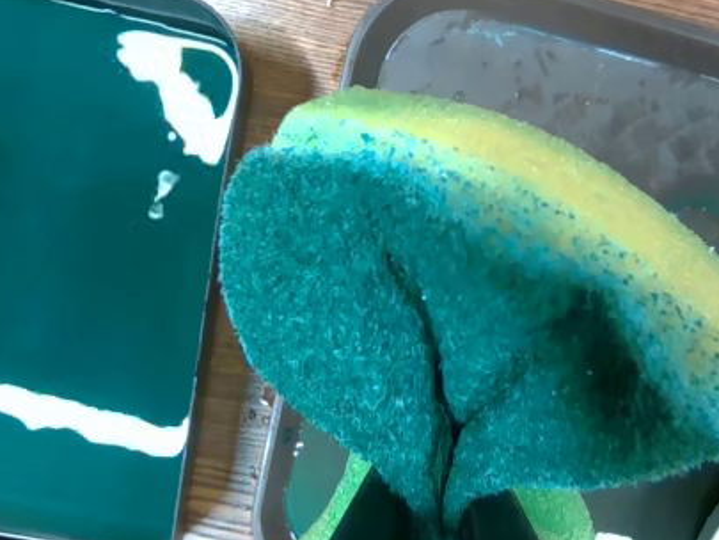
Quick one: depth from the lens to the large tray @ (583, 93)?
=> about 23.6 centimeters
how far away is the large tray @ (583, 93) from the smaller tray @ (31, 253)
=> about 25.4 centimeters
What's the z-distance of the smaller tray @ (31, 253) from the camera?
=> about 27.9 centimeters
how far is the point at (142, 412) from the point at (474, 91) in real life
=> about 21.4 centimeters
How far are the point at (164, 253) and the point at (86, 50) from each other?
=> about 8.9 centimeters
